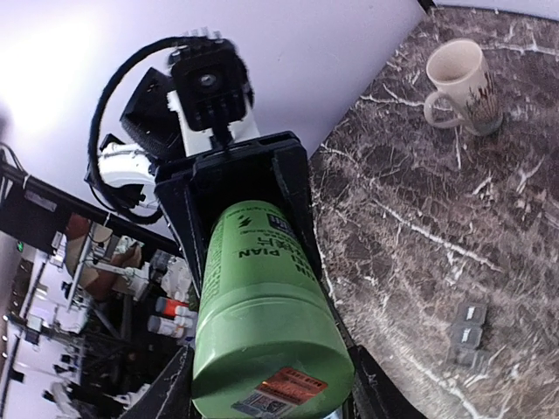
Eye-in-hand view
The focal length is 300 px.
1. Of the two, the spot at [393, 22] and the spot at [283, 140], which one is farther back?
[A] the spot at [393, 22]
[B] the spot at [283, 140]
[A]
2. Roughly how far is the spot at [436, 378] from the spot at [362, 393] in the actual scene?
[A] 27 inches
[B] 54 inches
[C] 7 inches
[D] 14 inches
[D]
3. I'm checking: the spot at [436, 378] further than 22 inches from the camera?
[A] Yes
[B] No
[B]
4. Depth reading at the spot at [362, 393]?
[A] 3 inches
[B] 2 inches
[A]
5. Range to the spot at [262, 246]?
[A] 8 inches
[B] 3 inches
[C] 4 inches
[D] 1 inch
[C]
